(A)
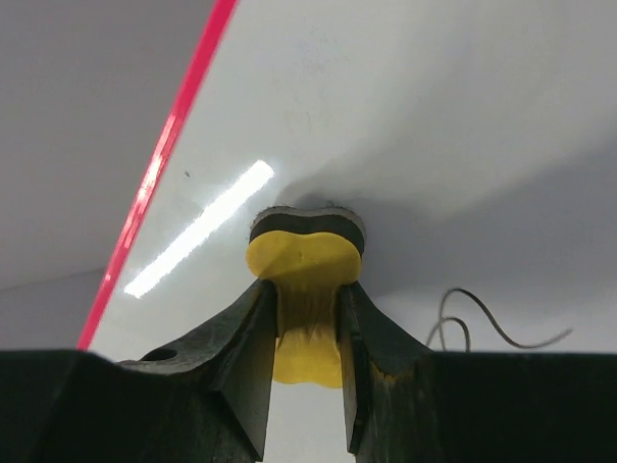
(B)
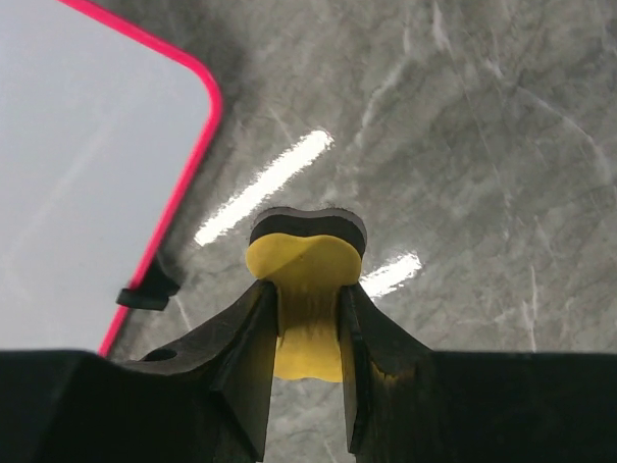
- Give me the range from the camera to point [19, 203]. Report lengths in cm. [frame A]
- 42.3 centimetres
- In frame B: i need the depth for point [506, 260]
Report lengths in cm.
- 21.8 centimetres
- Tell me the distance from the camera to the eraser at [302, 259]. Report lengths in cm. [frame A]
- 12.4 centimetres
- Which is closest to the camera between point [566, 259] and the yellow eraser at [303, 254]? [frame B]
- the yellow eraser at [303, 254]
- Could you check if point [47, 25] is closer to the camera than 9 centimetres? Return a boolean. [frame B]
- false
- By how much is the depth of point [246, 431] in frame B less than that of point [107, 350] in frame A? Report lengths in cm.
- 10.9 centimetres
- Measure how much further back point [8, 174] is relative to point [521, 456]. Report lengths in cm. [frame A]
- 34.6 centimetres
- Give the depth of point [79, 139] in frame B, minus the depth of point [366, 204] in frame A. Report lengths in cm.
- 6.2 centimetres
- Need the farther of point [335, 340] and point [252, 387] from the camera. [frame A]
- point [335, 340]
